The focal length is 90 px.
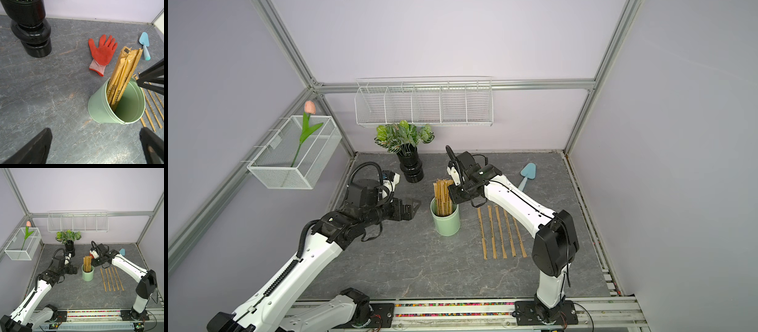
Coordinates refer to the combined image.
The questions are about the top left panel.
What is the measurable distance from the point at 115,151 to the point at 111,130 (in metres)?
0.056

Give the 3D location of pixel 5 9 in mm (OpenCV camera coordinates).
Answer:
(-168, -153, 229)

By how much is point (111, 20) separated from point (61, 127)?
591mm

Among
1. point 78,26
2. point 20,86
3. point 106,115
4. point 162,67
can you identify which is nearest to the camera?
point 162,67

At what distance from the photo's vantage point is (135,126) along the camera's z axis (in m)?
0.331

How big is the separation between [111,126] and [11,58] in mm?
410

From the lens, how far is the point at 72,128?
0.979ft

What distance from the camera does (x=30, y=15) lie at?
0.233 meters

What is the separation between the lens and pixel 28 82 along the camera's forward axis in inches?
12.92

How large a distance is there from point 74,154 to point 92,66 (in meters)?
0.290

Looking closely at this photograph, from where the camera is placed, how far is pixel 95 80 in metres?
0.372

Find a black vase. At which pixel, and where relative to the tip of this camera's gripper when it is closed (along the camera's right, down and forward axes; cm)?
[31,35], offset (-15.5, -17.3, 18.8)

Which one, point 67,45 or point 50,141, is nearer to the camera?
point 50,141

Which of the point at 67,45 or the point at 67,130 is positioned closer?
the point at 67,130

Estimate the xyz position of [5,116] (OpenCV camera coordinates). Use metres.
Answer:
(-0.208, 0.089, 0.286)

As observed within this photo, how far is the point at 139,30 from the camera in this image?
1.832 feet

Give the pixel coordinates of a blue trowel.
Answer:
(145, 45)

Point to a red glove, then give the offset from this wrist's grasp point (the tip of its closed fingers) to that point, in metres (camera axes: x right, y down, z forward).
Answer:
(102, 52), offset (0.083, -0.178, 0.323)

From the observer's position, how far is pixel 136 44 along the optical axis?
0.502m

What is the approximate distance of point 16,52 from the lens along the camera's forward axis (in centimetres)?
35.8
